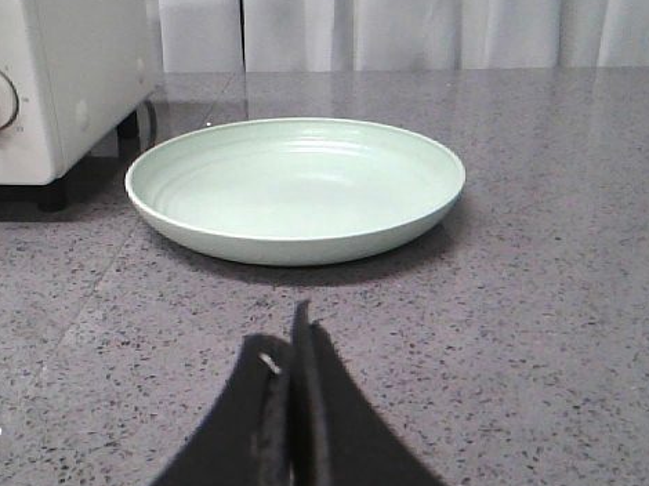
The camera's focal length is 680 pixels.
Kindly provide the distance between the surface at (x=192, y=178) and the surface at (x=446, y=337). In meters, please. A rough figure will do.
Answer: roughly 0.21 m
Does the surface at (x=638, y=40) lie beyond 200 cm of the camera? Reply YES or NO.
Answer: NO.
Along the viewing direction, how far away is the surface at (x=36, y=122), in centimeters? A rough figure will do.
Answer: 36 cm or so.
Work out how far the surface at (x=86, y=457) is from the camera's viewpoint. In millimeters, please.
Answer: 232 mm from the camera.
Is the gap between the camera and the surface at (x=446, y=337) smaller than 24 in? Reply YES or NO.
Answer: YES.
